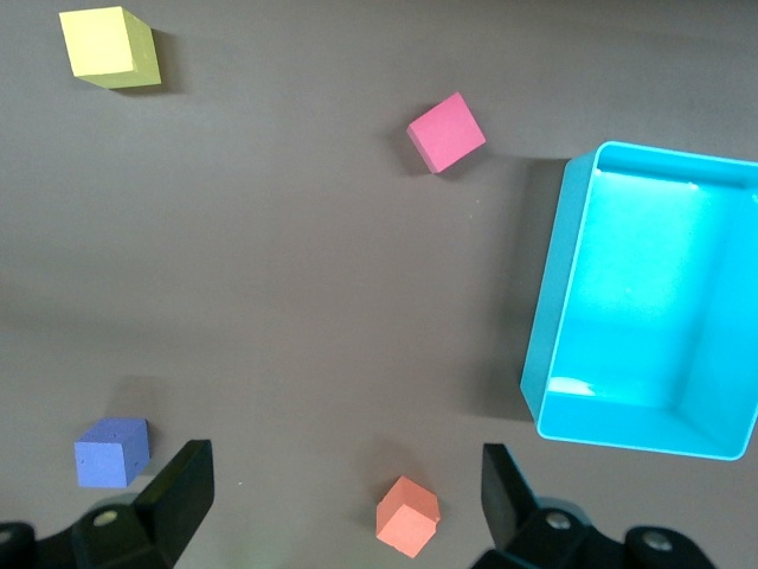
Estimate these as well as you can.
width of the orange cube (centimeters)? Answer in JSON. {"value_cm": 8.4}
distance camera the orange cube
(in centimeters) Answer in JSON. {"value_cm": 57.1}
